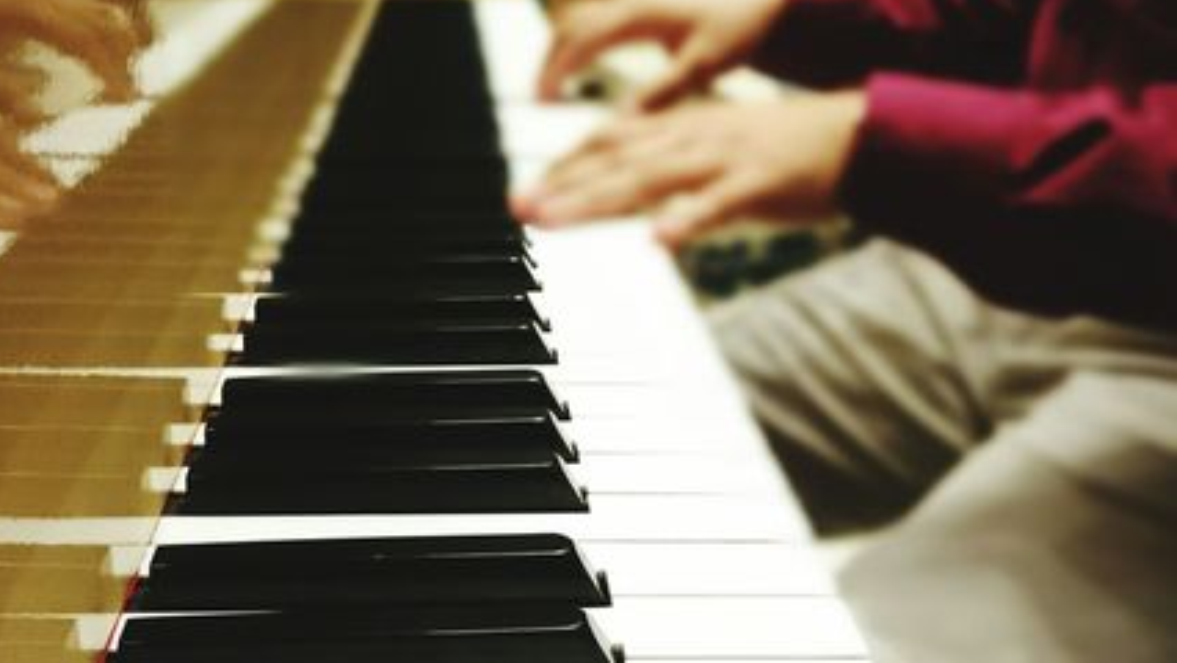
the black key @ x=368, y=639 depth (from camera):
39.7 centimetres.
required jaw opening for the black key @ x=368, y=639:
0.9 centimetres.
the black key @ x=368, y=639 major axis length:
9.3 centimetres.
